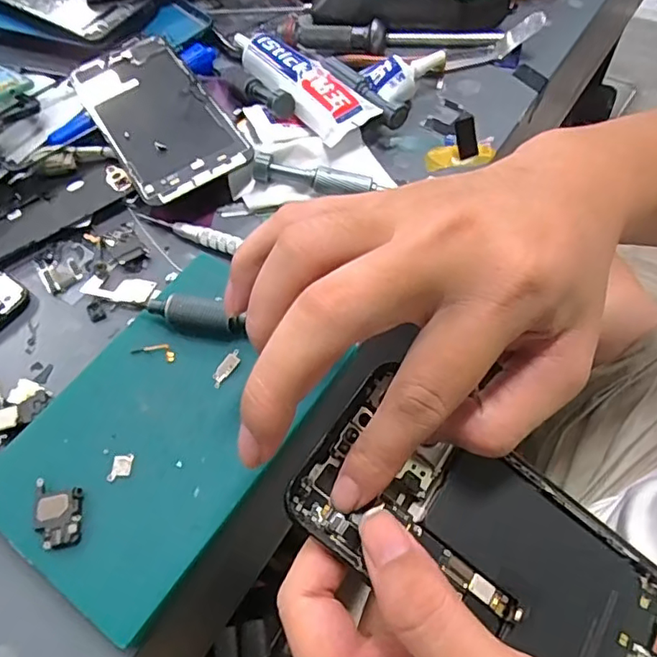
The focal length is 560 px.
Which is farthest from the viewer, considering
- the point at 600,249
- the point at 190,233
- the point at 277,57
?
the point at 277,57

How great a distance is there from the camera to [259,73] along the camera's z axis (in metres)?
0.390

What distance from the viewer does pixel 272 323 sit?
0.575 feet

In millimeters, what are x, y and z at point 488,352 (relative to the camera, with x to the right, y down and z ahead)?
(51, 8, 178)

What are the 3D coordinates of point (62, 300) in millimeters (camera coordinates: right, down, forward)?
(-154, -16, 321)

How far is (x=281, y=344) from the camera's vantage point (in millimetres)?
160

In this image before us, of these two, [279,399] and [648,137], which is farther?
[648,137]

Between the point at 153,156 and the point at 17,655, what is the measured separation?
273mm

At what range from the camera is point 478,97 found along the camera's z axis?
0.393 meters

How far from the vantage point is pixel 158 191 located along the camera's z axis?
0.336m

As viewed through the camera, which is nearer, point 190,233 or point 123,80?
point 190,233

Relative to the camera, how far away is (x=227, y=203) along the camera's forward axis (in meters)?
0.352

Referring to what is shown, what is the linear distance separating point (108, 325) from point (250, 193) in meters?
0.118

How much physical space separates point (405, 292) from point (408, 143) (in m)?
0.239

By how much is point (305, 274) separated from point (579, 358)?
0.342ft

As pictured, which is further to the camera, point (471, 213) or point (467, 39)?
point (467, 39)

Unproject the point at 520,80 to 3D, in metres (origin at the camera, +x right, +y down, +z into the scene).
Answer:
(0.139, -0.179, 0.401)

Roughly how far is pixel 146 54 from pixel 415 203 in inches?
11.96

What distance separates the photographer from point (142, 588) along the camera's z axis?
9.04 inches

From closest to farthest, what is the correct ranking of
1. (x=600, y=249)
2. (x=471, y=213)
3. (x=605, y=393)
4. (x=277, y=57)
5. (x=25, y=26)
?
(x=471, y=213)
(x=600, y=249)
(x=277, y=57)
(x=25, y=26)
(x=605, y=393)

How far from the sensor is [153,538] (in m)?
0.239

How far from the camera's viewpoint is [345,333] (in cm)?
15.7

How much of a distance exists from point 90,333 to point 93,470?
8.9 centimetres
